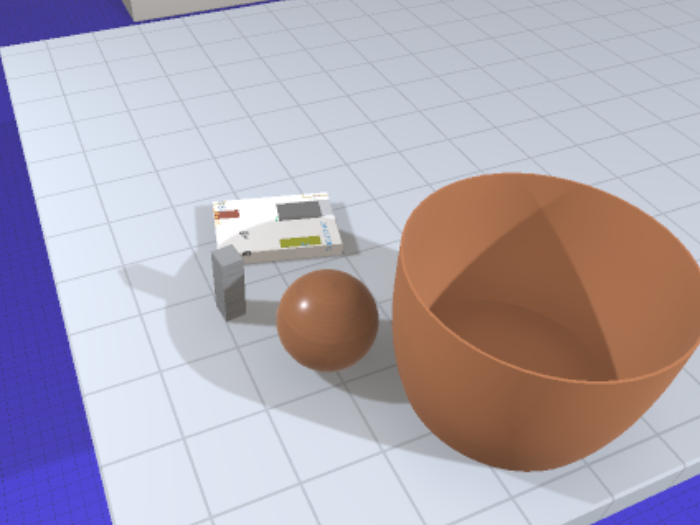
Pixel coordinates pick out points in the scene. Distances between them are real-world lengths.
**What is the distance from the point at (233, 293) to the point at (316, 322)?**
8 cm

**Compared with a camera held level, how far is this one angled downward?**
44°

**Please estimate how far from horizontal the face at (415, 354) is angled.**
86°

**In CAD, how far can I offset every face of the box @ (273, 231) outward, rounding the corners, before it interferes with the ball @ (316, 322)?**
6 cm

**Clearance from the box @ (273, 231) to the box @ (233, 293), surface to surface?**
4 cm

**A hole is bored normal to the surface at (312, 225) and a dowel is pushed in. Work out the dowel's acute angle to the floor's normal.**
0°

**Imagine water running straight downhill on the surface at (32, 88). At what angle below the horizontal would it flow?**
0°

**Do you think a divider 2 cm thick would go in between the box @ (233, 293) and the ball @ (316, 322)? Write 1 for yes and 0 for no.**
1

